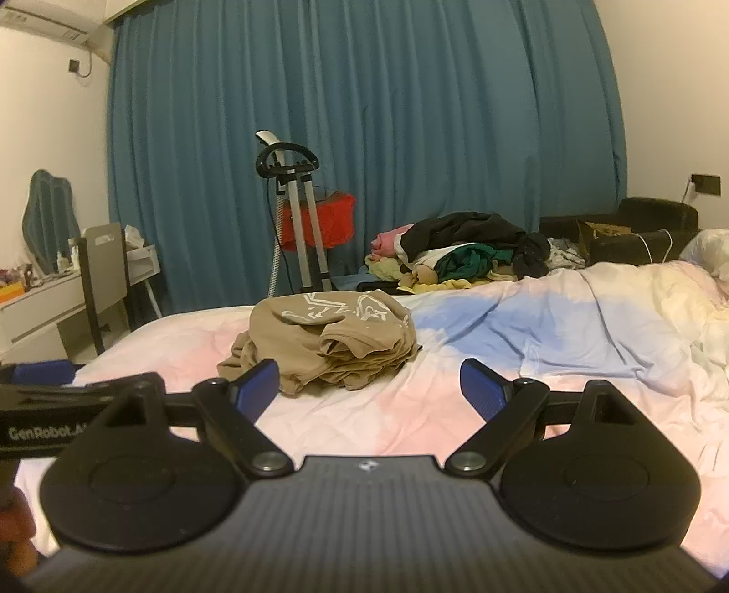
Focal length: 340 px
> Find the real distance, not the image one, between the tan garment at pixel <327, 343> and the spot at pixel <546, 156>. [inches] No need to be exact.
Roughly 64 in.
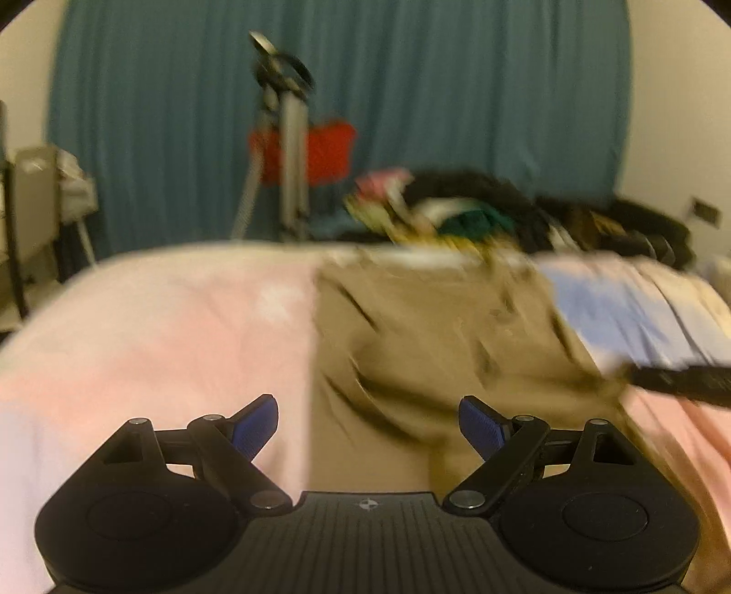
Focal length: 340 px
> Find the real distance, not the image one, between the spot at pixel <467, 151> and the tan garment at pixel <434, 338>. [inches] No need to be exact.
Roughly 54 in.
